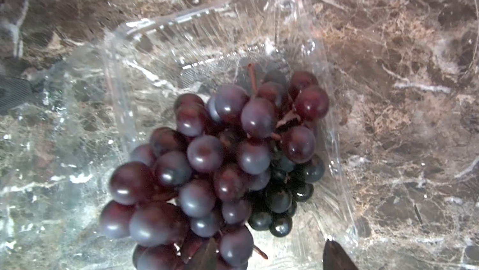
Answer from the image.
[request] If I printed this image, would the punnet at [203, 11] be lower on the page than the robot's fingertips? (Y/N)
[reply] N
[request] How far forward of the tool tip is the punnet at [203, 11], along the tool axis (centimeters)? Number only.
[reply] 15.7
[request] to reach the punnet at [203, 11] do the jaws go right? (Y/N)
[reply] N
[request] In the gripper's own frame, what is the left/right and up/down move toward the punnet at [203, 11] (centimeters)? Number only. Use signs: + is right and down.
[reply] (-6.0, -9.0)
